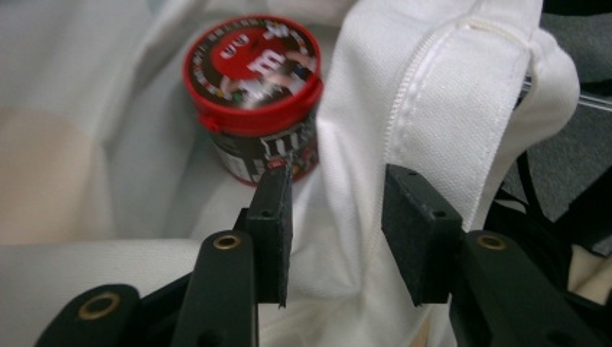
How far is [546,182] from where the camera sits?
2.914 feet

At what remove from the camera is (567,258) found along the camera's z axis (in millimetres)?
265

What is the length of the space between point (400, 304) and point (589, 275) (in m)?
0.25

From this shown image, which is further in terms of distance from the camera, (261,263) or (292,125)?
(292,125)

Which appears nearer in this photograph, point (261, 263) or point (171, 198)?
point (261, 263)

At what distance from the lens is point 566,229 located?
1.218 ft

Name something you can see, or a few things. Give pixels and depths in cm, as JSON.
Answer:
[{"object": "tub", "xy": [254, 87], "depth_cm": 13.3}, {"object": "white cloth", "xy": [433, 93], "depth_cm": 8.8}]

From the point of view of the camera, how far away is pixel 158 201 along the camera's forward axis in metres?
0.18

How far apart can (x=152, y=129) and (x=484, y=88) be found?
6.54 inches

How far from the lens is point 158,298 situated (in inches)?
2.49

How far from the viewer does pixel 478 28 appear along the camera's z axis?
9.3 cm

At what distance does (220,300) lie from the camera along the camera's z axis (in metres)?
0.05

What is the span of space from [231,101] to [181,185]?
0.08 meters

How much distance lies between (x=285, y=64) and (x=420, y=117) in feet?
0.24

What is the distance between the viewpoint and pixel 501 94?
0.274 feet

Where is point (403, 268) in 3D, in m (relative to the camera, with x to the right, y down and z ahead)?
(0.026, 0.025, 0.084)

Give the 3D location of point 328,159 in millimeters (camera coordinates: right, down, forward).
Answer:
(8, -5, 115)

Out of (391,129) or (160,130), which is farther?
(160,130)
